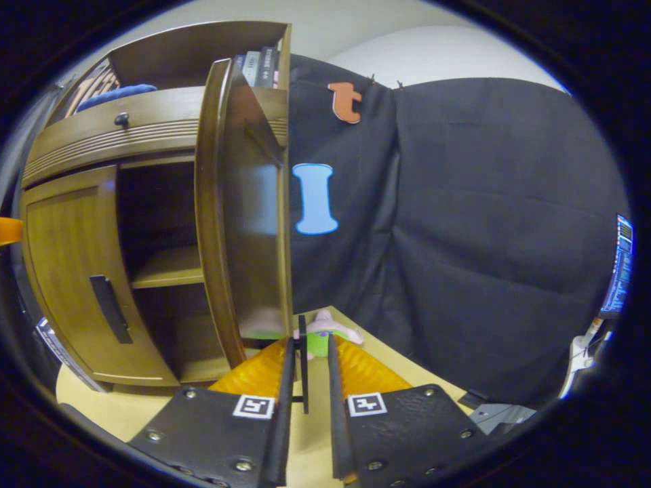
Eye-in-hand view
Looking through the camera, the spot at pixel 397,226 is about 102.9 centimeters away.
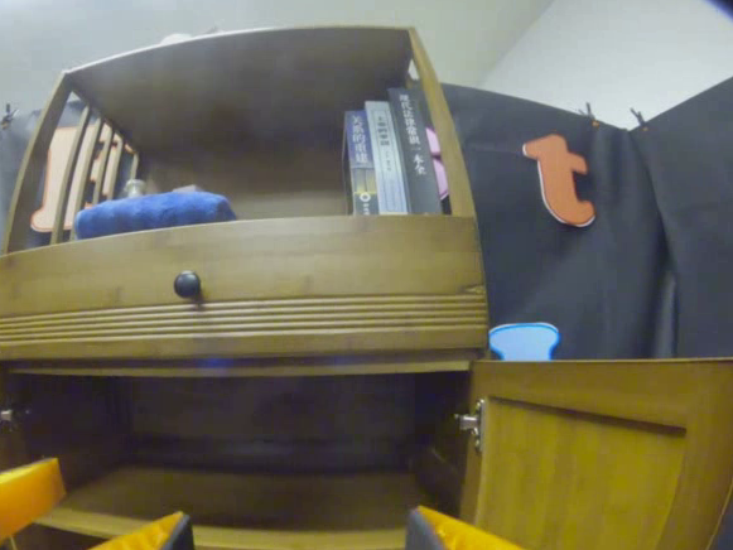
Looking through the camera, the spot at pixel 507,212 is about 89.2 centimeters away.
